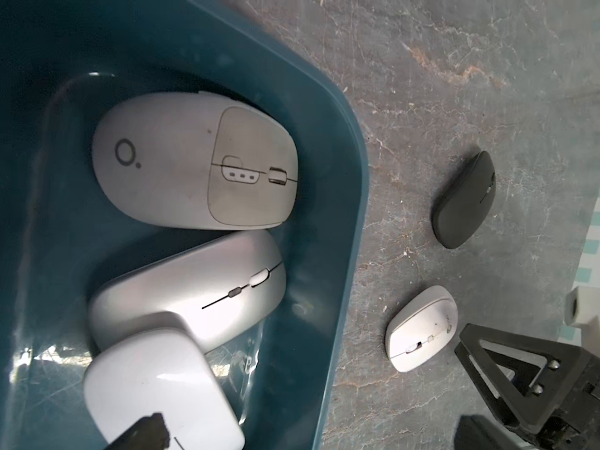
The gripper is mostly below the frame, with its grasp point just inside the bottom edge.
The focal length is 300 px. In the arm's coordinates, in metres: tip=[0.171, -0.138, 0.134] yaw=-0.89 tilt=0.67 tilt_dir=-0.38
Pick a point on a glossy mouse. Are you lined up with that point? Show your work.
Glossy mouse: pixel (157, 391)
Where the gripper would land if lowered vertically: (210, 336)
Offset right in the image ≈ -0.029 m
Offset up in the image ≈ -0.020 m
Image right, in the arm's axes = (cos(yaw), sin(yaw)) = (cos(-0.89), sin(-0.89)) = (0.629, -0.777)
Image up, in the arm's axes = (-sin(yaw), cos(yaw)) = (0.777, 0.629)
Move = offset right · image right + offset up · image up = -0.029 · (0.629, -0.777) + (-0.020) · (0.777, 0.629) = (-0.034, 0.010) m
Goal = tip + move = (0.171, -0.138) + (-0.034, 0.010) = (0.137, -0.128) m
Distance to move = √((-0.034)² + 0.010²) = 0.035 m
Lined up (within 0.02 m)? 0.035 ≥ 0.02, so no
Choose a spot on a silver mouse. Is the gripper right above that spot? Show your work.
Silver mouse: pixel (191, 291)
Where the gripper would land if lowered vertically: (210, 336)
Offset right in the image ≈ -0.009 m
Offset up in the image ≈ 0.027 m
Image right, in the arm's axes = (cos(yaw), sin(yaw)) = (cos(-0.89), sin(-0.89)) = (0.629, -0.777)
Image up, in the arm's axes = (-sin(yaw), cos(yaw)) = (0.777, 0.629)
Move = offset right · image right + offset up · image up = -0.009 · (0.629, -0.777) + 0.027 · (0.777, 0.629) = (0.015, 0.024) m
Goal = tip + move = (0.171, -0.138) + (0.015, 0.024) = (0.186, -0.114) m
Distance to move = √(0.015² + 0.024²) = 0.028 m
Lined up (within 0.02 m)? 0.028 ≥ 0.02, so no
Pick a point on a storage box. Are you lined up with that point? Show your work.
Storage box: pixel (341, 264)
Where the gripper would land if lowered vertically: (210, 336)
Offset right in the image ≈ 0.067 m
Offset up in the image ≈ 0.037 m
Image right, in the arm's axes = (cos(yaw), sin(yaw)) = (cos(-0.89), sin(-0.89)) = (0.629, -0.777)
Image up, in the arm's axes = (-sin(yaw), cos(yaw)) = (0.777, 0.629)
Move = offset right · image right + offset up · image up = 0.067 · (0.629, -0.777) + 0.037 · (0.777, 0.629) = (0.071, -0.029) m
Goal = tip + move = (0.171, -0.138) + (0.071, -0.029) = (0.242, -0.167) m
Distance to move = √(0.071² + (-0.029)²) = 0.077 m
Lined up (within 0.02 m)? 0.077 ≥ 0.02, so no
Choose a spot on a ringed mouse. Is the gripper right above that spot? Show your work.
Ringed mouse: pixel (191, 159)
Where the gripper would land if lowered vertically: (210, 336)
Offset right in the image ≈ -0.009 m
Offset up in the image ≈ 0.088 m
Image right, in the arm's axes = (cos(yaw), sin(yaw)) = (cos(-0.89), sin(-0.89)) = (0.629, -0.777)
Image up, in the arm's axes = (-sin(yaw), cos(yaw)) = (0.777, 0.629)
Move = offset right · image right + offset up · image up = -0.009 · (0.629, -0.777) + 0.088 · (0.777, 0.629) = (0.063, 0.062) m
Goal = tip + move = (0.171, -0.138) + (0.063, 0.062) = (0.234, -0.076) m
Distance to move = √(0.063² + 0.062²) = 0.088 m
Lined up (within 0.02 m)? 0.088 ≥ 0.02, so no
